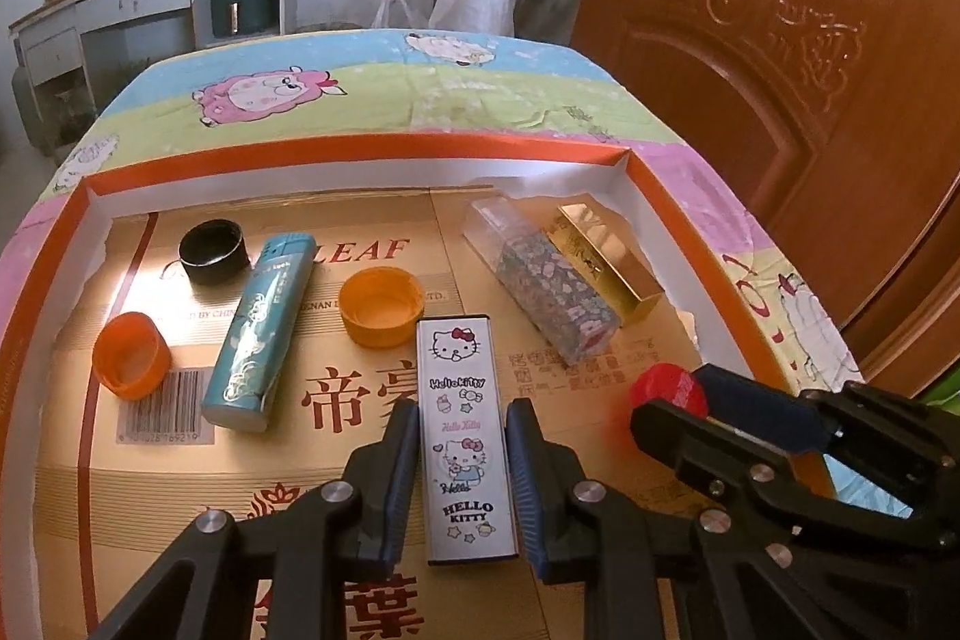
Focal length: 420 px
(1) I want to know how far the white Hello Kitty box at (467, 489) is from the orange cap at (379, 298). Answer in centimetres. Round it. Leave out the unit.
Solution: 7
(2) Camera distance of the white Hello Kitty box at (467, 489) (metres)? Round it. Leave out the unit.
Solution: 0.11
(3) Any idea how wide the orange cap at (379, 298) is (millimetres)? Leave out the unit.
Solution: 30
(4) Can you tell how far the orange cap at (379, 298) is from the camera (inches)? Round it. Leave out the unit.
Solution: 6
